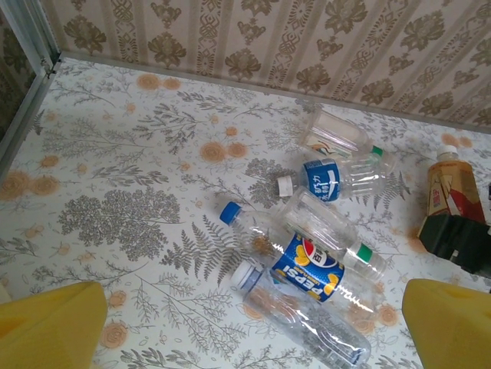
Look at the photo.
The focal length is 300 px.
How far must you still advance to be level with the blue-labelled bottle at pixel (333, 180)?
approximately 0.326 meters
gripper has to go left to reach the blue-labelled bottle at pixel (333, 180)? True or false?
false
